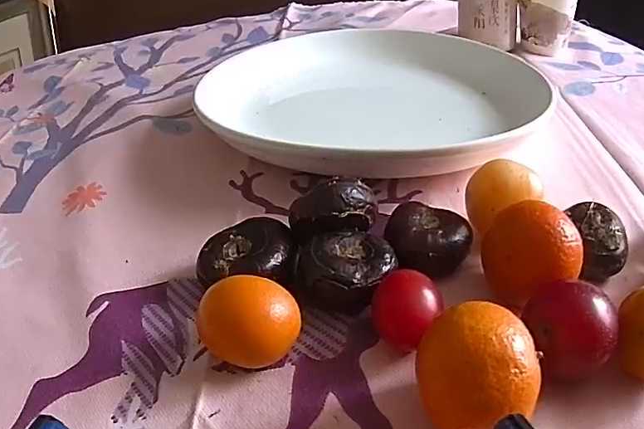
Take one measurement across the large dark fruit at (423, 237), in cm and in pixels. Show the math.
Actual size ≈ 4.0 cm
Edge pixels: (387, 225), (468, 253)
Size in pixels = √((468 − 387)² + (253 − 225)²) = 86 px
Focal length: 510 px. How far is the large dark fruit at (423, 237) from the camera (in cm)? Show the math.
Depth = focal length × actual size / size in pixels = 510 × 4.0 / 86 = 23.7 cm
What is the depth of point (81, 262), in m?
0.265
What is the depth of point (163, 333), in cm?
22.0
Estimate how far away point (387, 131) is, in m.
0.325
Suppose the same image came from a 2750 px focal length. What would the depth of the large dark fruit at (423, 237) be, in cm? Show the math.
Depth = focal length × actual size / size in pixels = 2750 × 4.0 / 86 = 127.9 cm
